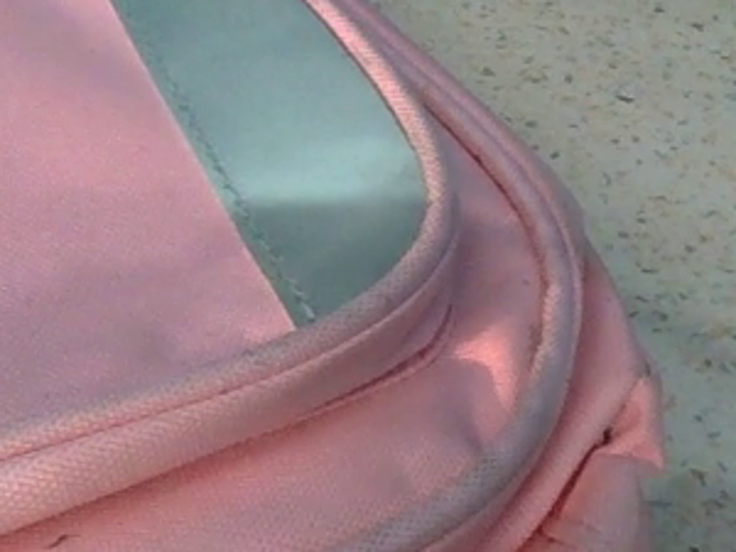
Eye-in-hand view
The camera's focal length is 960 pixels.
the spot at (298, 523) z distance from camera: 0.115 m
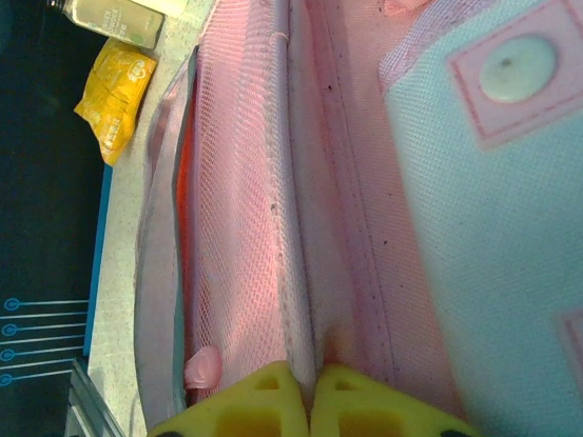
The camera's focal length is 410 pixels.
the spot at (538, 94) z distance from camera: 0.104 m
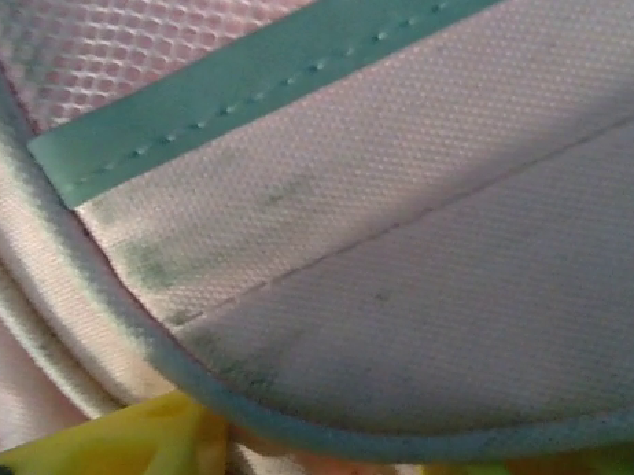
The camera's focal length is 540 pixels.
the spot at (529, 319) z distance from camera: 0.071 m
